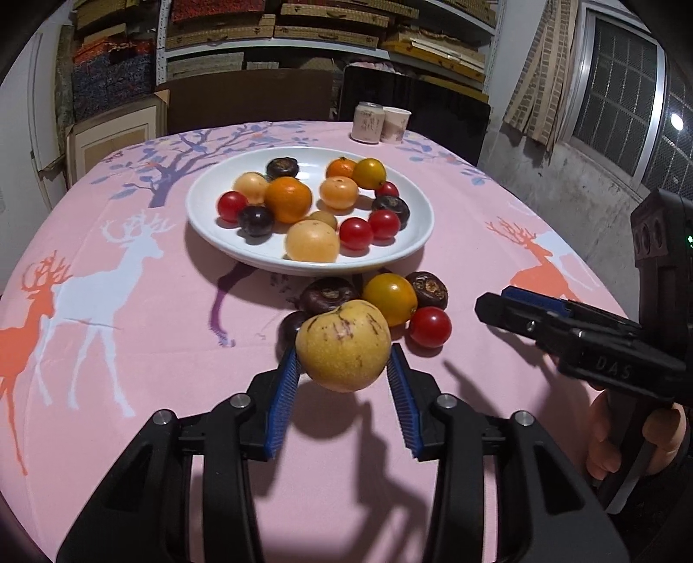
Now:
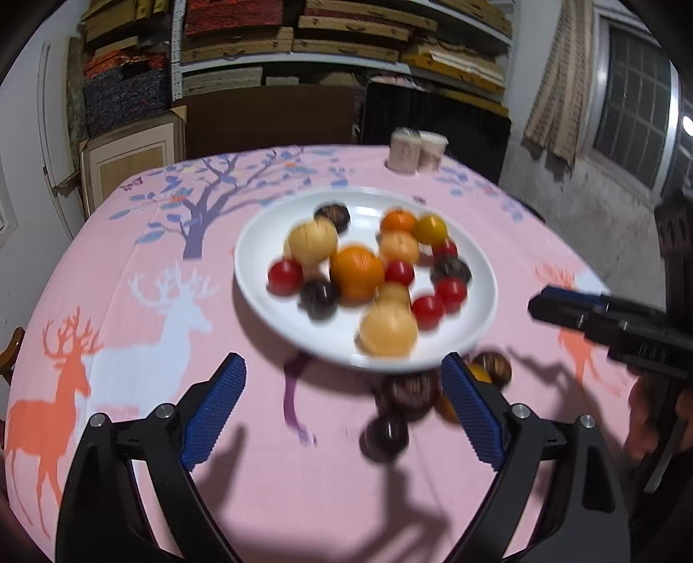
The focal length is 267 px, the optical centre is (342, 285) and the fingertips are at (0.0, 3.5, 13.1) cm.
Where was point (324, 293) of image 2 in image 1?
[256, 215]
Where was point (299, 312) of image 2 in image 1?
[238, 234]
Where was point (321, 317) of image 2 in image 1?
[255, 235]
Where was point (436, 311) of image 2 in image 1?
[364, 233]
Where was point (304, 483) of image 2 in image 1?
[215, 381]
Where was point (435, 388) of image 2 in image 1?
[355, 297]
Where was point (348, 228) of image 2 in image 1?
[297, 176]
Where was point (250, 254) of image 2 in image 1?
[202, 195]
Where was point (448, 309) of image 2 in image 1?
[379, 235]
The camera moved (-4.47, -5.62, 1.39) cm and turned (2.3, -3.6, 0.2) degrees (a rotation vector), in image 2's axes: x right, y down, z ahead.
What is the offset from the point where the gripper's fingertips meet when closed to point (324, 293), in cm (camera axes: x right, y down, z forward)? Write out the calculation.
Match in image 1: (256, 215)
Lens distortion: too large to triangulate
Depth: about 20.5 cm
Right of the camera = (x - centre x) * depth / focal length = (324 - 342) * 20.5 / 267 = -1.4 cm
Down from the camera = (y - centre y) * depth / focal length = (293 - 285) * 20.5 / 267 = 0.6 cm
From the fingertips = (right, down, depth) - fingertips = (-1.4, 0.6, 20.5) - (0.0, 3.5, 13.1) = (-1.4, -2.9, 7.4) cm
If I closed now, would that point be between the fingertips? no
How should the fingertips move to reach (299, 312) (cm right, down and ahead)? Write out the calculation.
Match in image 1: (238, 234)
Lens distortion: small
With the camera's turn undone = (238, 234) rotated by (-2.3, 3.6, -0.2) degrees = (257, 246)
Parallax in y = 246 - 312 = -66 px
Pixels from centre = 246 - 285 = -39 px
Depth = (focal length * move down - pixels from centre * move ahead) / parallax = (267 * (-5.62) - (-39) * 1.39) / (-66) = (-1500.54 - (-54.21)) / (-66) = -1446.33 / (-66) = 21.9 cm
Right of the camera = (x - centre x) * depth / focal length = (299 - 342) * 21.9 / 267 = -3.5 cm
Down from the camera = (y - centre y) * depth / focal length = (312 - 285) * 21.9 / 267 = 2.2 cm
From the fingertips = (right, down, depth) - fingertips = (-3.5, 2.2, 21.9) - (0.0, 3.5, 13.1) = (-3.5, -1.3, 8.8) cm
If I closed now, would that point be between the fingertips? no
